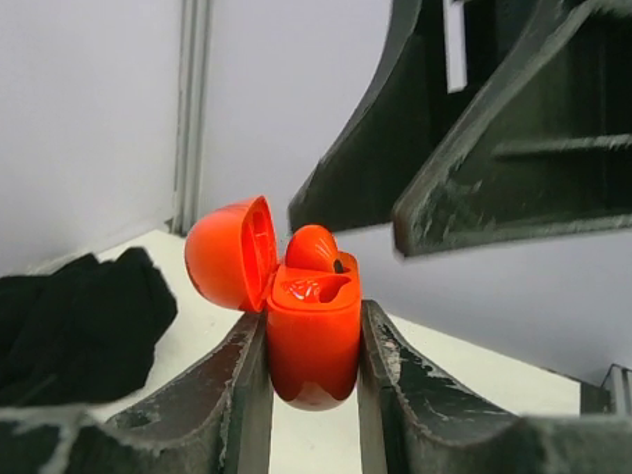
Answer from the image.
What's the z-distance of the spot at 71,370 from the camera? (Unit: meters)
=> 0.511 m.
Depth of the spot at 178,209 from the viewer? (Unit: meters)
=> 0.977 m.
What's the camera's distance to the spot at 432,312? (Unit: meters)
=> 0.850 m.
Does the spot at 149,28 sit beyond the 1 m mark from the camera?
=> No.
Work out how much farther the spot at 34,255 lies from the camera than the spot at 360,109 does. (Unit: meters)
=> 0.526 m.
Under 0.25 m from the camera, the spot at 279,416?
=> No.
